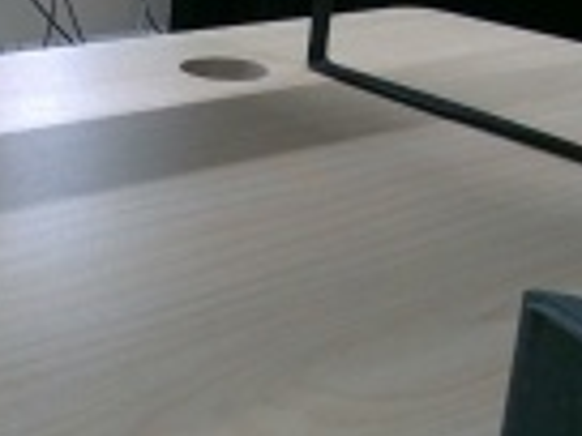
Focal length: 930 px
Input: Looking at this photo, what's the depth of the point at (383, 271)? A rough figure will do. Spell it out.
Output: Three hundred thirty-five millimetres
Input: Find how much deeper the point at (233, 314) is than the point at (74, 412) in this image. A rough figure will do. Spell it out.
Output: Sixty millimetres
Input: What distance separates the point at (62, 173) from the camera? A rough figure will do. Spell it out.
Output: Three hundred eighty-three millimetres
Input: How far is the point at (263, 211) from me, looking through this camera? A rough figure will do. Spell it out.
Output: Three hundred seventy millimetres
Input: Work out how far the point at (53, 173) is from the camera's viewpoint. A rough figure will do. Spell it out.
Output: Three hundred eighty-two millimetres
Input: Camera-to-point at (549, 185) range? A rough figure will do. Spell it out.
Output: Four hundred thirty-three millimetres
